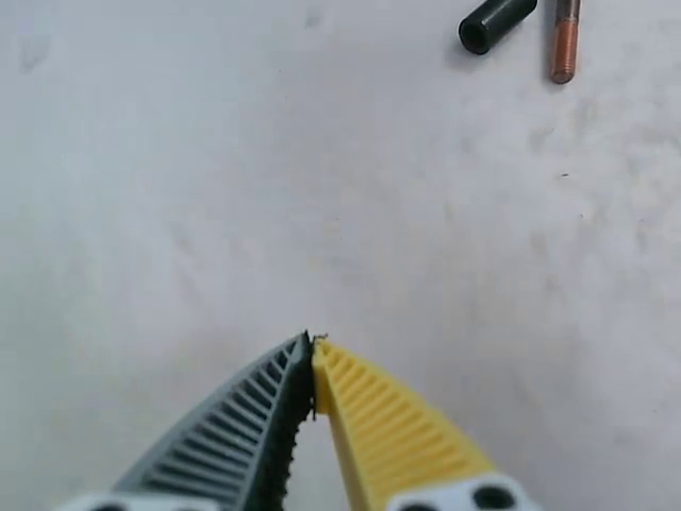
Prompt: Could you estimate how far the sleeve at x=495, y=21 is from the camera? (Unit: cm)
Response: around 21.1 centimetres

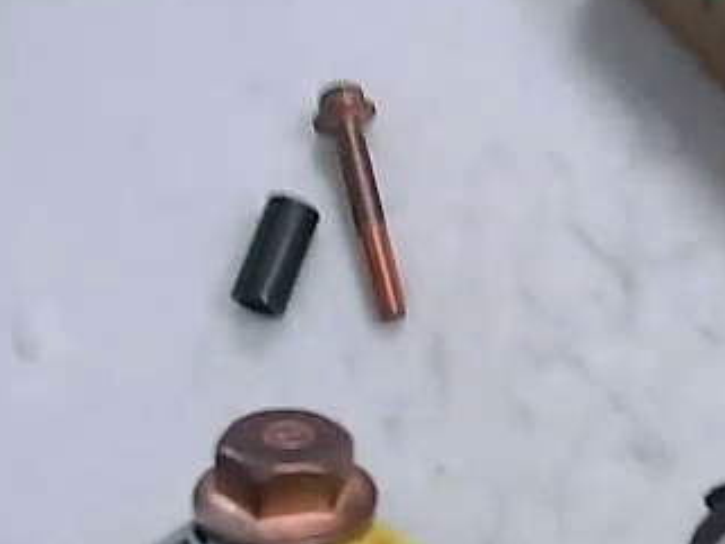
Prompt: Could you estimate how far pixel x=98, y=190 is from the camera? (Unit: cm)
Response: around 38.0 centimetres

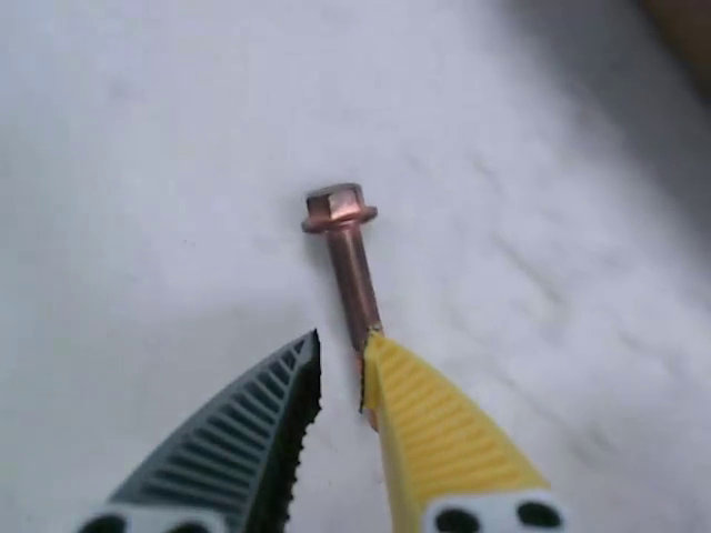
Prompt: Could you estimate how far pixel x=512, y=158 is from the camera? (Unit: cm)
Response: around 13.8 centimetres

